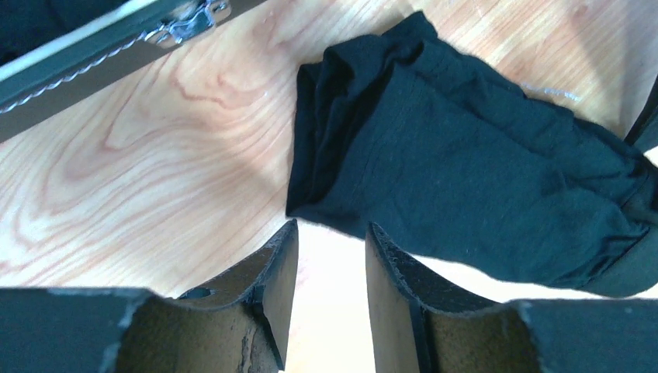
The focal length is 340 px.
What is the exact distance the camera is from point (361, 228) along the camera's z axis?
170mm

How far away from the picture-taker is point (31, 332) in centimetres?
3.2

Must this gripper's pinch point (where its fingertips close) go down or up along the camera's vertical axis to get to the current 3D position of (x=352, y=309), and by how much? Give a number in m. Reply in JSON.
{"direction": "down", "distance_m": 0.054}

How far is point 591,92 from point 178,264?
25.2 centimetres

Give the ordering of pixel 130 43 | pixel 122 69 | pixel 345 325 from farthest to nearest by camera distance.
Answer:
pixel 345 325, pixel 122 69, pixel 130 43

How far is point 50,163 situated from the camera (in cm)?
14.0

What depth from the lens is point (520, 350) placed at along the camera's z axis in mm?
35

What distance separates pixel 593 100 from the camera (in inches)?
7.84

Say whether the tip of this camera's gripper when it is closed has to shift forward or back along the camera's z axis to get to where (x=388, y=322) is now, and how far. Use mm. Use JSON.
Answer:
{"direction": "back", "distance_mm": 62}

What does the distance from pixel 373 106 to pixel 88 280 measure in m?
0.156

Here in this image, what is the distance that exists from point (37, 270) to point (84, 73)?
4.11 inches

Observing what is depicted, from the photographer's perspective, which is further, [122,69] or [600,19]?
[600,19]

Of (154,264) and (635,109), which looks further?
(635,109)

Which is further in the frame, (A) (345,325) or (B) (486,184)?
(A) (345,325)

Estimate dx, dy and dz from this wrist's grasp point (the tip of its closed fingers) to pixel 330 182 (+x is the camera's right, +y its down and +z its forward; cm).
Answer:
(-0.1, -2.1, 1.3)

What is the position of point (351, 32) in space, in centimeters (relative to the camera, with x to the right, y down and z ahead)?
(0.8, -7.3, 15.5)

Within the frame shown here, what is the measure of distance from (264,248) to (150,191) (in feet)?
0.253

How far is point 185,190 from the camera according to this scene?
15.7 cm

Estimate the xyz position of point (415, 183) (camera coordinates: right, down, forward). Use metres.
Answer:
(0.039, -0.003, 0.165)

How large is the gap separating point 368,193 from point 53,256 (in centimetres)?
14.7

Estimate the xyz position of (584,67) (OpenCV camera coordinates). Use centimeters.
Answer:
(14.4, -7.0, 19.1)

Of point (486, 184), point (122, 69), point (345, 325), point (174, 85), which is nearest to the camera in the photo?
point (122, 69)

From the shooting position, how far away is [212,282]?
0.083 meters

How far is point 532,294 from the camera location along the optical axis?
0.751 ft

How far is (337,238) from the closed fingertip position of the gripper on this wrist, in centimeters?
3.6

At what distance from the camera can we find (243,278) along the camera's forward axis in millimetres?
85

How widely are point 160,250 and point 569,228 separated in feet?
0.707
